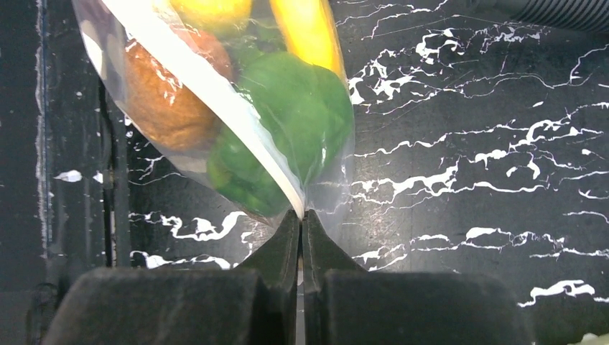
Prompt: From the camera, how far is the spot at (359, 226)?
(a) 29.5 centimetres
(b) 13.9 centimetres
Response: a

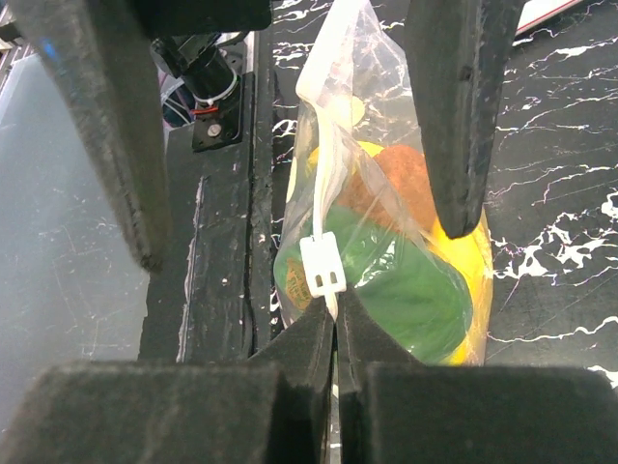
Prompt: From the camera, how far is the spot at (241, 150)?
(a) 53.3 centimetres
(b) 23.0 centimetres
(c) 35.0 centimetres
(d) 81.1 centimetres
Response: a

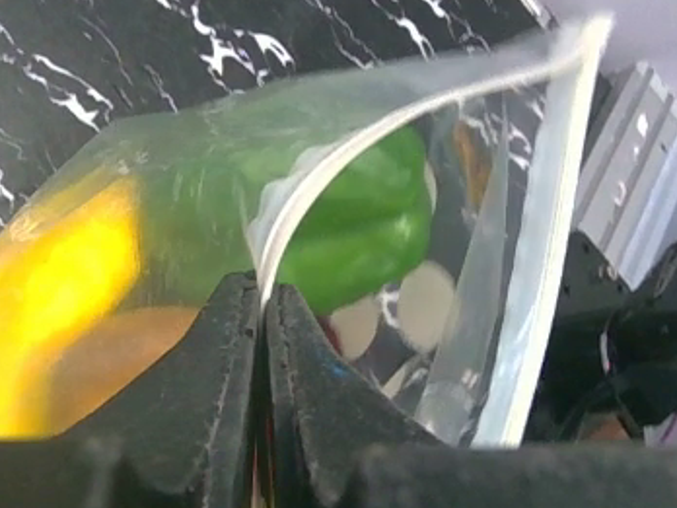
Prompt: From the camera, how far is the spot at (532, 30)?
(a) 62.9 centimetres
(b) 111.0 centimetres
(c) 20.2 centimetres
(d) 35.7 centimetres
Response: a

